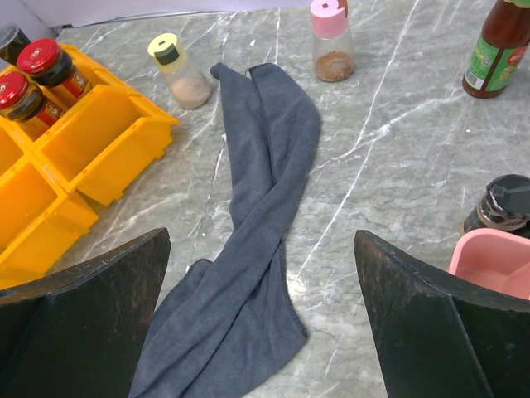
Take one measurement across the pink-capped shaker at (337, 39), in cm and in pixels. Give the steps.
True size ~ 5.4 cm
Edge pixels: (313, 41), (352, 39)
Size in the image = sqrt((352 - 313)**2 + (41 - 39)**2) = 39 px
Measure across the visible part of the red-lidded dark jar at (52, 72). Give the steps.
True size ~ 5.9 cm
Edge pixels: (41, 84), (69, 56)
Size in the image = sqrt((69 - 41)**2 + (84 - 56)**2) = 40 px
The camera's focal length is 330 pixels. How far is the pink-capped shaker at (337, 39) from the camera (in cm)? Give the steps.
Depth = focal length * true size / size in the image = 330 * 5.4 / 39 = 45.7 cm
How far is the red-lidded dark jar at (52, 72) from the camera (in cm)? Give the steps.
Depth = focal length * true size / size in the image = 330 * 5.9 / 40 = 48.7 cm
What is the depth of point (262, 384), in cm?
34.6
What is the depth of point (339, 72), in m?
0.48
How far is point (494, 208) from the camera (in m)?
0.27
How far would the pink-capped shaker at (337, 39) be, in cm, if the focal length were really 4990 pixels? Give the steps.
Depth = focal length * true size / size in the image = 4990 * 5.4 / 39 = 690.9 cm
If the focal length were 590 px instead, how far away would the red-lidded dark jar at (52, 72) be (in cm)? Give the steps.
Depth = focal length * true size / size in the image = 590 * 5.9 / 40 = 87.0 cm
